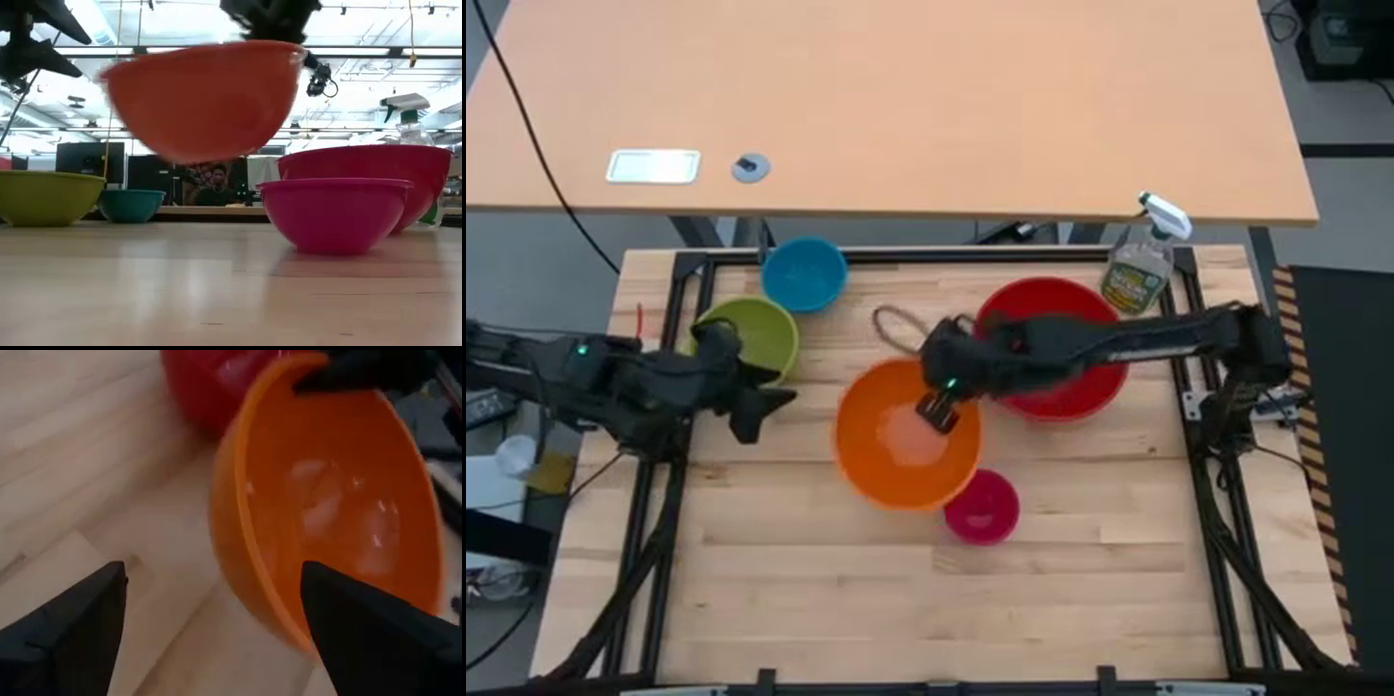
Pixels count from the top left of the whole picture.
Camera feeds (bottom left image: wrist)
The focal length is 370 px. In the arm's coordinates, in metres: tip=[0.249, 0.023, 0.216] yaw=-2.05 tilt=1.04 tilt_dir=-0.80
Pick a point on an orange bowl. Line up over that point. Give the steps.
Orange bowl: pixel (332, 503)
Spot straight below the gripper: (61, 693)
Gap right in the image ≈ 0.166 m
Gap up in the image ≈ 0.137 m
Image right, in the arm's axes = (cos(yaw), sin(yaw)) = (cos(-2.05), sin(-2.05)) = (-0.461, -0.887)
Image up, in the arm's axes = (-sin(yaw), cos(yaw)) = (0.887, -0.461)
Move = gap right × image right + gap up × image up = 0.166 × (-0.461, -0.887) + 0.137 × (0.887, -0.461) = (0.045, -0.210) m
New position = tip + move = (0.249, 0.023) + (0.045, -0.210) = (0.294, -0.187) m
Length of the move = √(0.045² + (-0.210)²) = 0.215 m
Lined up already (within 0.02 m)? 0.215 ≥ 0.02, so no
